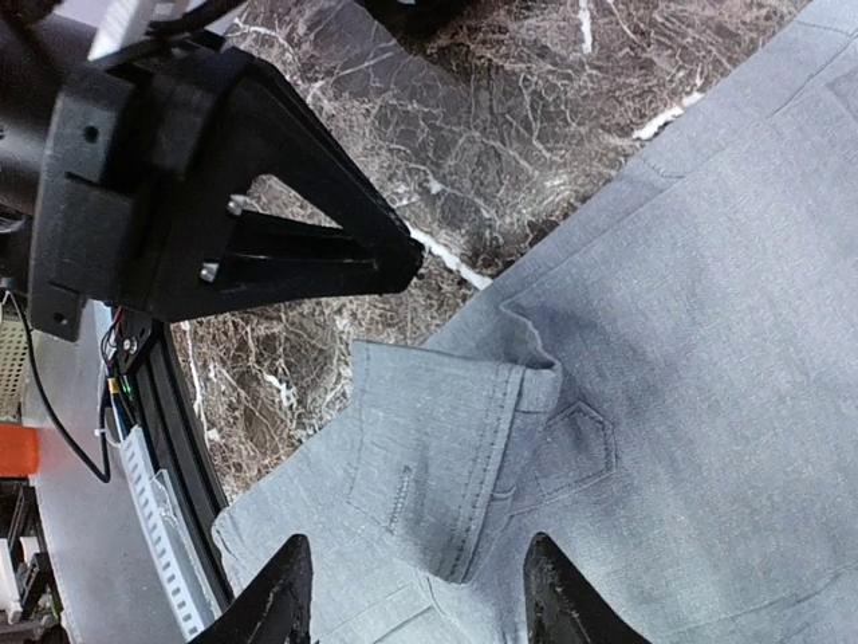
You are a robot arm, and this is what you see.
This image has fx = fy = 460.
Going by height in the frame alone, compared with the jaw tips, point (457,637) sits lower.
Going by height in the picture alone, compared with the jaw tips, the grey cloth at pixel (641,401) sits higher.
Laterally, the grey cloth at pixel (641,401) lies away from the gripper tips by 7.8 cm to the right.
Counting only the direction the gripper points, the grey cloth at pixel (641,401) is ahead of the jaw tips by 5.8 cm.
